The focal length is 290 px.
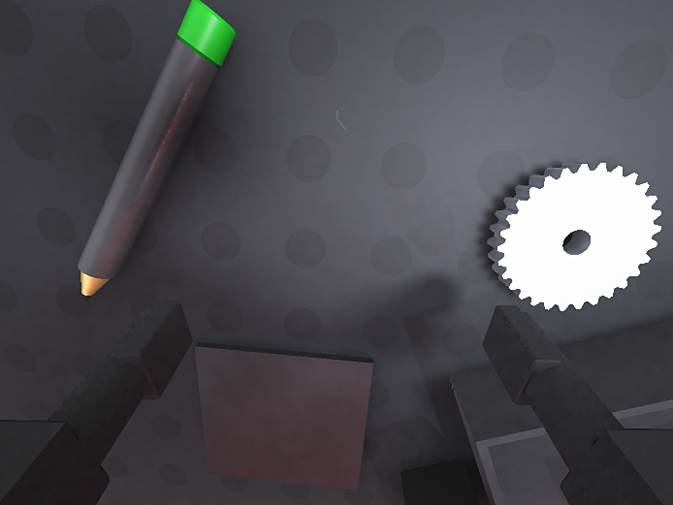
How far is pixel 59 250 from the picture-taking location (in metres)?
0.14

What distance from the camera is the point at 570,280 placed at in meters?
0.11

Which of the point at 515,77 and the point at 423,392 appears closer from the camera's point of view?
the point at 515,77

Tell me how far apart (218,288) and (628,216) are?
0.536ft

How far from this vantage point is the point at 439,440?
0.15 meters

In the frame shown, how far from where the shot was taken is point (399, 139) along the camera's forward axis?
0.363 feet

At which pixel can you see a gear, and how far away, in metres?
[591, 249], 0.108 metres

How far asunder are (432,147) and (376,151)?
0.068 feet

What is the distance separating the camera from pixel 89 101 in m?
0.11

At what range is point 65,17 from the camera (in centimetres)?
10.7

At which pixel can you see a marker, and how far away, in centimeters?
(155, 142), 10.4 centimeters

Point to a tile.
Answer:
(283, 414)

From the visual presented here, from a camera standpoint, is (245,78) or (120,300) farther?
(120,300)

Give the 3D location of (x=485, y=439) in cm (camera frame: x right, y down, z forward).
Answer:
(5.5, 6.9, 10.7)

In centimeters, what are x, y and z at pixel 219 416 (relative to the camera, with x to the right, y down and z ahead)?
(-6.1, 8.5, 15.3)

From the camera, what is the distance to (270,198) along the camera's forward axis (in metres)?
0.12

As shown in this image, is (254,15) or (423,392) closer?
(254,15)

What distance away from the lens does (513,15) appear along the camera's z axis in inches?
3.81

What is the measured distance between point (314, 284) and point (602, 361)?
0.12 m

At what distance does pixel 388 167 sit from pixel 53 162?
0.14m
